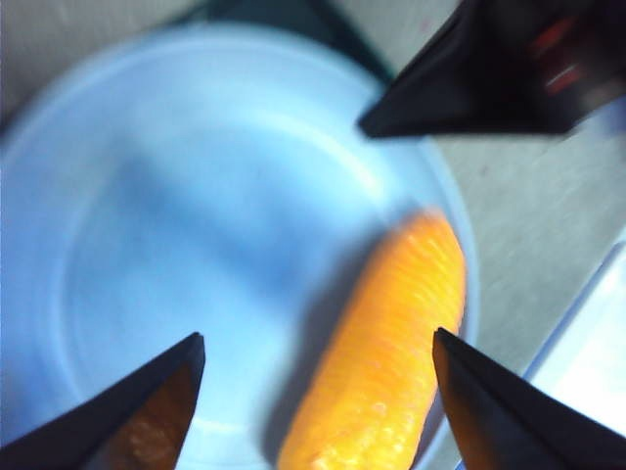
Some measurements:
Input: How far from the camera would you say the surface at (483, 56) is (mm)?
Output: Approx. 162 millimetres.
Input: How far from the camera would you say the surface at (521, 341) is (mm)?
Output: Approx. 353 millimetres.
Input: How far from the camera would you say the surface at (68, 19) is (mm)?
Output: Approx. 310 millimetres.
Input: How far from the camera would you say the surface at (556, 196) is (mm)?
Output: Approx. 392 millimetres.
